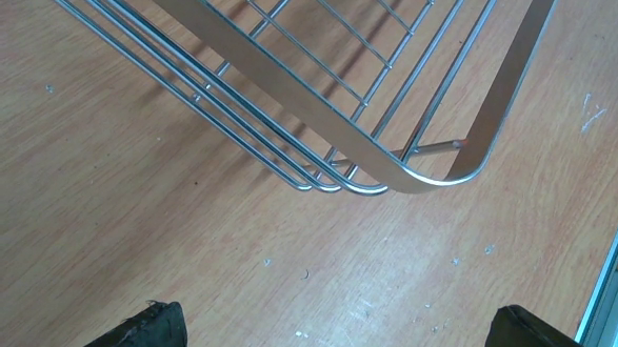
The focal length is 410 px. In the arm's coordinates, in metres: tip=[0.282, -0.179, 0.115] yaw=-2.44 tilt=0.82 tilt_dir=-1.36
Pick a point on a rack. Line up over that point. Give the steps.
Rack: at (291, 103)
Spot straight below the gripper: (233, 306)
Offset right in the image ≈ -0.012 m, ignoring height (the point only appears right of the landing spot because of the viewpoint)
Offset up in the image ≈ 0.056 m
Image right, in the arm's axes = (cos(yaw), sin(yaw)) = (cos(-2.44), sin(-2.44)) = (-0.764, -0.645)
Image up, in the arm's axes = (-sin(yaw), cos(yaw)) = (0.645, -0.764)
Move = offset right × image right + offset up × image up = -0.012 × (-0.764, -0.645) + 0.056 × (0.645, -0.764) = (0.045, -0.035) m
New position = tip + move = (0.282, -0.179) + (0.045, -0.035) = (0.327, -0.214) m
Distance to move = √(0.045² + (-0.035)²) = 0.057 m
Already lined up (within 0.02 m)? 0.057 ≥ 0.02, so no
